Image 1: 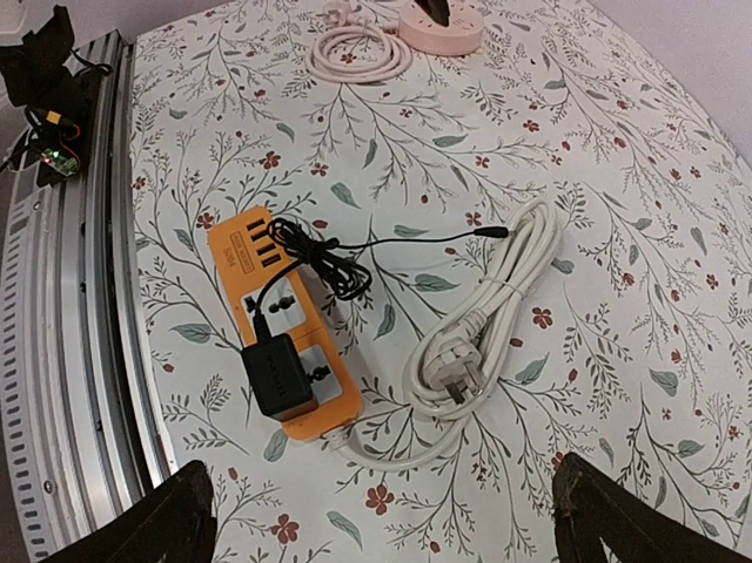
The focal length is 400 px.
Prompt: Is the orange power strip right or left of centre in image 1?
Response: left

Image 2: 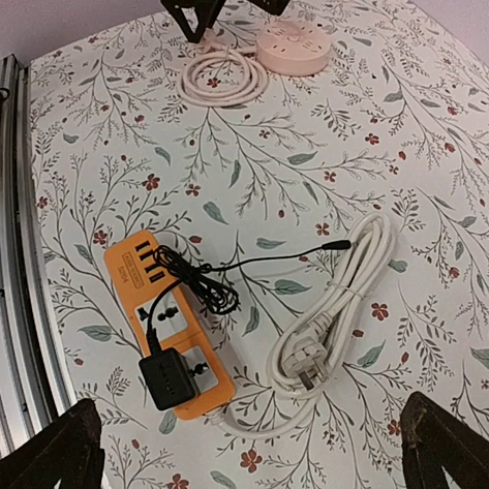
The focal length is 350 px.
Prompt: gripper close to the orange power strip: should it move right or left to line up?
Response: left

